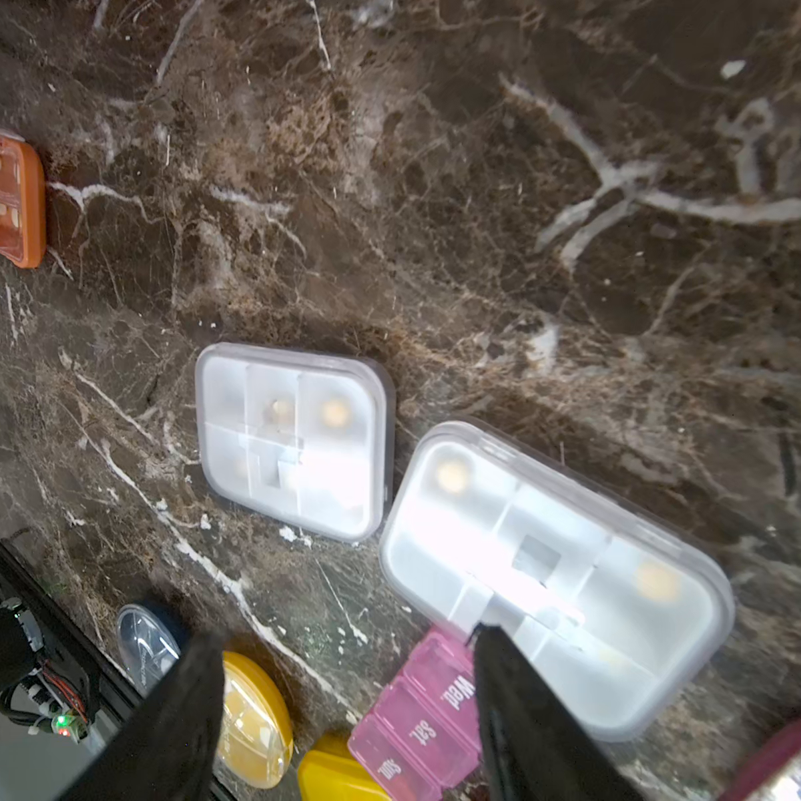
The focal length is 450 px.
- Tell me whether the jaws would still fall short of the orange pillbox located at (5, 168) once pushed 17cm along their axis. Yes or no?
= Yes.
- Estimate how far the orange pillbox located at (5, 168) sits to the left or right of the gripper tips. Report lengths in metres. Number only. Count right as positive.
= -0.207
